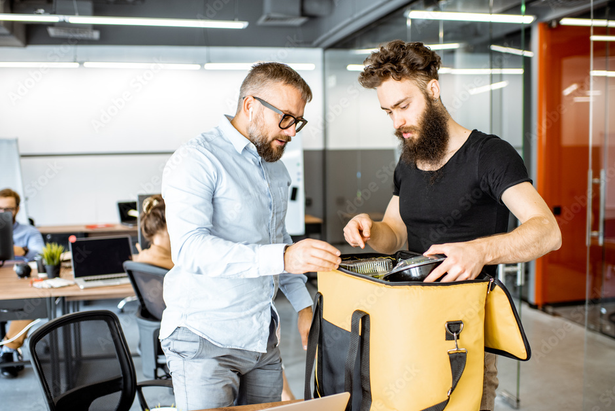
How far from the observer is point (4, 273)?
3948 mm

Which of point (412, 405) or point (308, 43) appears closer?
point (412, 405)

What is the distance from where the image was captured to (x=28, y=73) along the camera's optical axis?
279 inches

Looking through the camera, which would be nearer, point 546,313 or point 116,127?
point 546,313

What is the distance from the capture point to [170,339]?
61.3 inches

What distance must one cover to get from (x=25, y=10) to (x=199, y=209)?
663cm

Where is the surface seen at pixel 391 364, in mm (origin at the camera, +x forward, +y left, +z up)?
(1089, -181, -343)

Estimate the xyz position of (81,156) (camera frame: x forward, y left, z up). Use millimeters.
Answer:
(7208, 3271, 704)

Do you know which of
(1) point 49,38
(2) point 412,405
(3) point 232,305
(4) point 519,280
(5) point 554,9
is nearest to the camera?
(2) point 412,405

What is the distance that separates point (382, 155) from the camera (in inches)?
208

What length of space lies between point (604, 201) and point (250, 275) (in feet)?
11.0

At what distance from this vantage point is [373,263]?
133 cm

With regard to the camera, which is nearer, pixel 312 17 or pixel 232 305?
pixel 232 305

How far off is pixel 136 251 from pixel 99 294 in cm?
252

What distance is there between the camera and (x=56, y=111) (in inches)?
283

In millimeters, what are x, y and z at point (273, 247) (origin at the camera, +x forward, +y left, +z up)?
(1353, 92, -114)

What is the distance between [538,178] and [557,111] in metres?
0.74

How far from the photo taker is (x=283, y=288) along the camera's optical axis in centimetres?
191

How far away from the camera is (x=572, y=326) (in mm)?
5060

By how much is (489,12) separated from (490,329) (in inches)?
122

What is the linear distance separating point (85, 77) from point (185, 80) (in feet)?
4.65

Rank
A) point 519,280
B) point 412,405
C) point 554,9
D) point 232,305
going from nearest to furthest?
point 412,405 < point 232,305 < point 519,280 < point 554,9

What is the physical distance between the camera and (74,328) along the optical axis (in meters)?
1.92
